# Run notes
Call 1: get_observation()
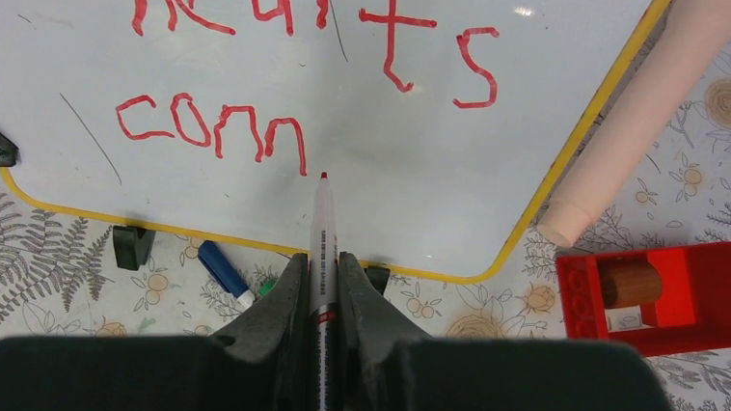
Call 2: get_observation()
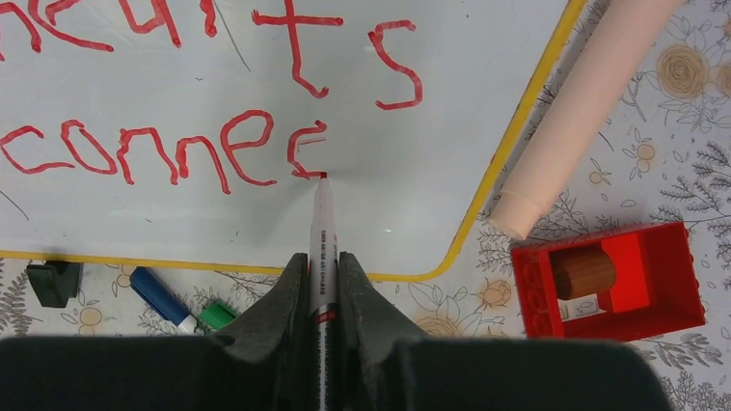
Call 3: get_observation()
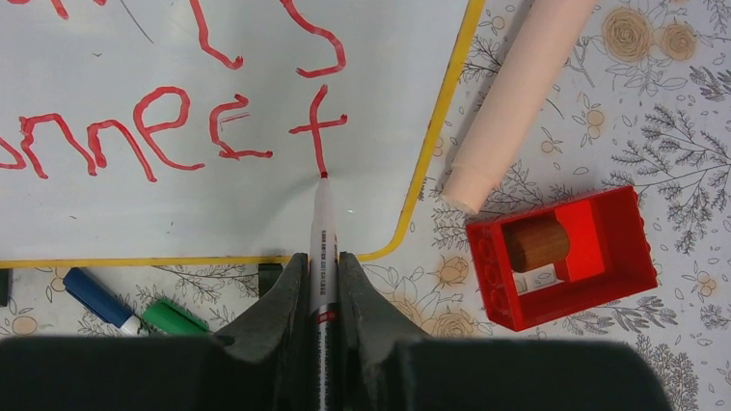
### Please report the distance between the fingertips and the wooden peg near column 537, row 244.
~0.155 metres

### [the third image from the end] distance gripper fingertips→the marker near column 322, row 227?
~0.016 metres

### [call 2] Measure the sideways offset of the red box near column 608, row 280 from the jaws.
right by 0.168 metres

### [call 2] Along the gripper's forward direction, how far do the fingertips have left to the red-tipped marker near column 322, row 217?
~0.012 metres

